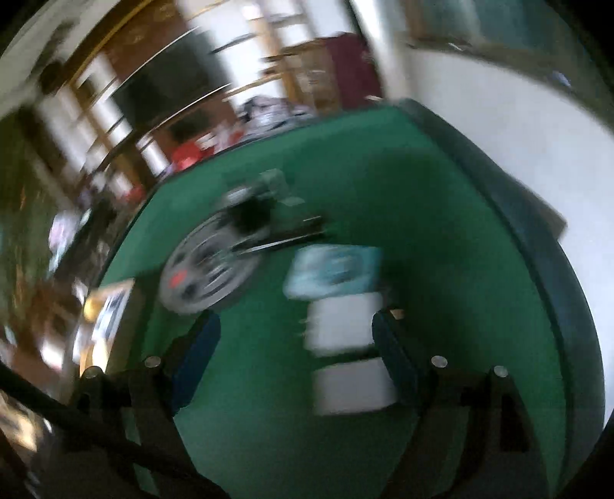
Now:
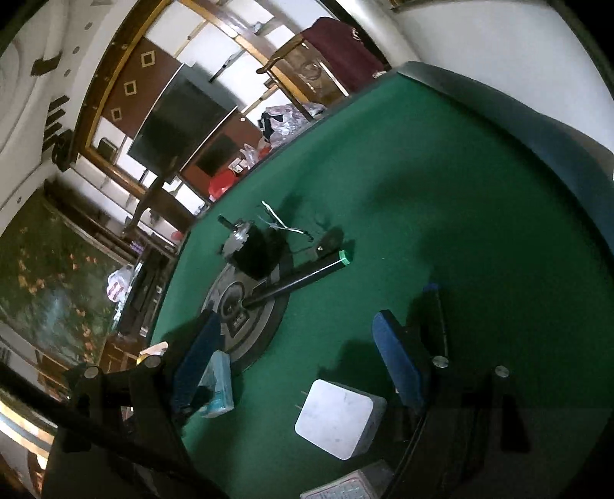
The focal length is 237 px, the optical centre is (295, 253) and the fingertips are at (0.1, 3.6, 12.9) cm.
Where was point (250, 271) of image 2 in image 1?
[238, 227]
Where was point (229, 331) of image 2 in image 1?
[206, 277]
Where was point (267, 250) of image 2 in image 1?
[256, 213]
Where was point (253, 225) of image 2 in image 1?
[252, 187]
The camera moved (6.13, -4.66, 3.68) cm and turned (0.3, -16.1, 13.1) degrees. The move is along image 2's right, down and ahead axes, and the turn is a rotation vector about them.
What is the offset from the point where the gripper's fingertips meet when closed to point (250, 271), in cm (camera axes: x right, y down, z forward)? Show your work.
Same point in image 1: (238, 227)
Lens distortion: small
Without the rotation = (238, 227) rotated by (-0.3, 16.1, -13.1) degrees = (301, 235)
Shift in x = 301 − 250 = 51 px
Pixels from centre = 301 − 295 = 6 px
Depth = (focal length × move right − pixels from centre × move ahead) / shift = (237 × 6.13 − 6 × 3.68) / 51 = (1452.81 − 22.08) / 51 = 1430.73 / 51 = 28.1 cm
Right of the camera = (x − centre x) × depth / focal length = (250 − 295) × 28.1 / 237 = -5.3 cm
Down from the camera = (y − centre y) × depth / focal length = (271 − 253) × 28.1 / 237 = 2.1 cm
From the fingertips = (right, down, depth) − fingertips = (-5.3, 2.1, 28.1) − (0.1, 3.6, 12.9) = (-5.4, -1.5, 15.2) cm
Would the fingertips close on that exact spot? no
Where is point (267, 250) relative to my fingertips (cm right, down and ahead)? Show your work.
Same point in image 1: (256, 213)
Lens distortion: small
Without the rotation = (256, 213) rotated by (-0.3, 16.1, -13.1) degrees = (315, 217)
Shift in x = 315 − 267 = 48 px
Pixels from centre = 315 − 295 = 20 px
Depth = (focal length × move right − pixels from centre × move ahead) / shift = (237 × 6.13 − 20 × 3.68) / 48 = (1452.81 − 73.6) / 48 = 1379.21 / 48 = 28.7 cm
Right of the camera = (x − centre x) × depth / focal length = (267 − 295) × 28.7 / 237 = -3.4 cm
Down from the camera = (y − centre y) × depth / focal length = (250 − 253) × 28.7 / 237 = -0.4 cm
From the fingertips = (right, down, depth) − fingertips = (-3.4, -0.4, 28.7) − (0.1, 3.6, 12.9) = (-3.5, -4.0, 15.8) cm
Would the fingertips close on that exact spot? no
